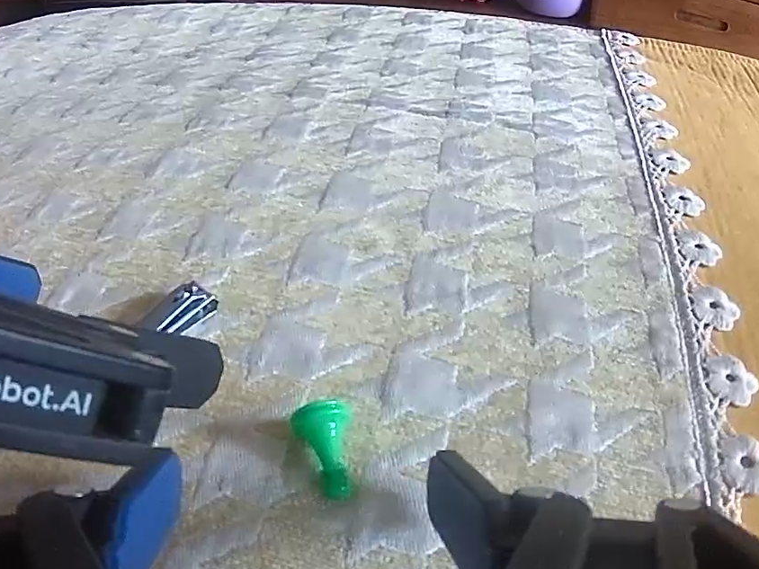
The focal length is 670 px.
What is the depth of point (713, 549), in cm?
7.4
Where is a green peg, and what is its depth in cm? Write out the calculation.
Pixel: (321, 435)
Endpoints: (319, 400), (325, 498)
Apparent size = √((325 − 319)² + (498 − 400)²) = 98 px
Physical size ≈ 2.6 cm
Distance = focal length × physical size / apparent size = 670 × 2.6 / 98 = 17.8 cm
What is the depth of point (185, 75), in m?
0.38
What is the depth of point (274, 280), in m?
0.24
